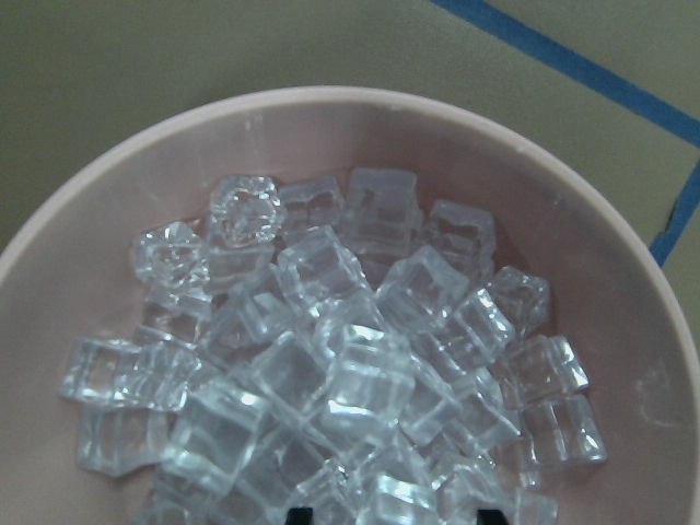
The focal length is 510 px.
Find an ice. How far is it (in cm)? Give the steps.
Pixel: (123, 440)
Edge pixels: (120, 474), (125, 409)
Apparent size = sqrt((125 - 120)**2 + (474 - 409)**2) = 65 px
Physical size ~ 2.4 cm
Distance = focal length * physical size / apparent size = 510 * 2.4 / 65 = 18.8 cm
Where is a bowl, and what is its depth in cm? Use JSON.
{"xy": [69, 287], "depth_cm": 14.8}
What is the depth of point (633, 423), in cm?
15.6
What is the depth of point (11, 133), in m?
0.212
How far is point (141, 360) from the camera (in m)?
0.168
